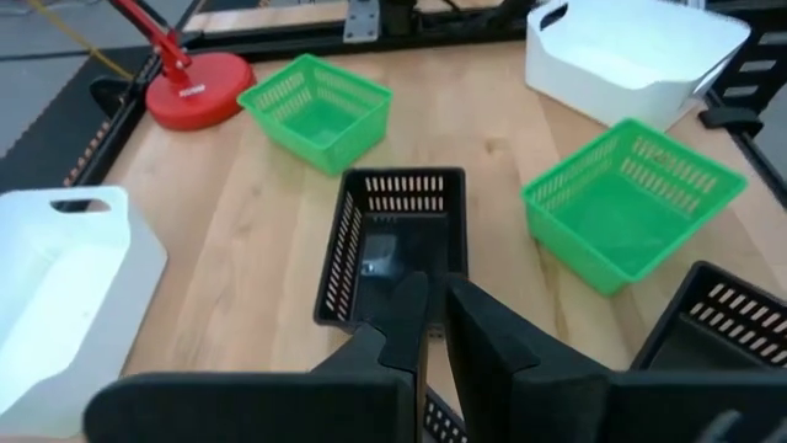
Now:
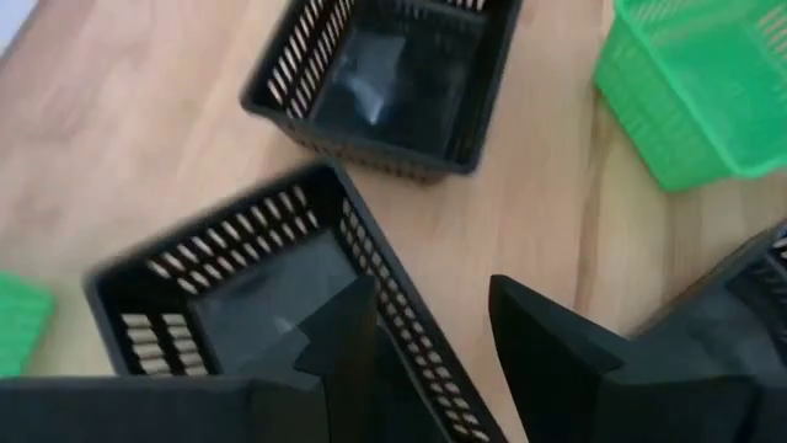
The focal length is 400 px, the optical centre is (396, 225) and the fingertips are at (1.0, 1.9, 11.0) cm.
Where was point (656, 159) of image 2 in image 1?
[589, 278]
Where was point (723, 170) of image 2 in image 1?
[623, 279]
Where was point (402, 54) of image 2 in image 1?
[398, 246]
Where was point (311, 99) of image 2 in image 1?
[349, 298]
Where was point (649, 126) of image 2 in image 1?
[574, 258]
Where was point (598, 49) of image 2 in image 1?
[525, 217]
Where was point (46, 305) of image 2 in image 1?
out of view
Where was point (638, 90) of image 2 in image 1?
[557, 239]
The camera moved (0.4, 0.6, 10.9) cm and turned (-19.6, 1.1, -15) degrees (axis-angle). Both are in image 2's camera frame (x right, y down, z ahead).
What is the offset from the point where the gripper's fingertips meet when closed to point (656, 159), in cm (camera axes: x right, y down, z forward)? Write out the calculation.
Same point in image 1: (589, 278)
Lens distortion: small
With the camera's turn undone = (589, 278) rotated by (19.6, -1.1, 15) degrees = (576, 188)
Parallax in x = 576 - 656 = -80 px
Pixels from centre = 576 - 396 = 180 px
Depth = (focal length × move right - pixels from centre × move ahead) / parallax = (400 × 0.4 - 180 × 10.9) / (-80) = (160 - 1962) / (-80) = -1802 / (-80) = 22.5 cm
Right of the camera = (x - centre x) × depth / focal length = (656 - 396) × 22.5 / 400 = 14.6 cm
Down from the camera = (y - centre y) × depth / focal length = (159 - 225) × 22.5 / 400 = -3.7 cm
Offset = (right, down, depth) - fingertips = (14.6, -3.7, 22.5) - (1.0, 1.9, 11.0) = (13.6, -5.6, 11.5) cm
Between the fingers? no
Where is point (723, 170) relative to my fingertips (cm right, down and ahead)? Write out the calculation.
Same point in image 1: (623, 279)
Lens distortion: small
With the camera's turn undone = (623, 279) rotated by (19.6, -1.1, 15) degrees = (607, 198)
Parallax in x = 607 - 723 = -116 px
Pixels from centre = 607 - 396 = 211 px
Depth = (focal length × move right - pixels from centre × move ahead) / parallax = (400 × 0.4 - 211 × 10.9) / (-116) = (160 - 2299.9) / (-116) = -2139.9 / (-116) = 18.4 cm
Right of the camera ≈ 15.2 cm
Down from the camera ≈ -2.6 cm
Offset = (right, down, depth) - fingertips = (15.2, -2.6, 18.4) - (1.0, 1.9, 11.0) = (14.2, -4.5, 7.4) cm
Between the fingers? no
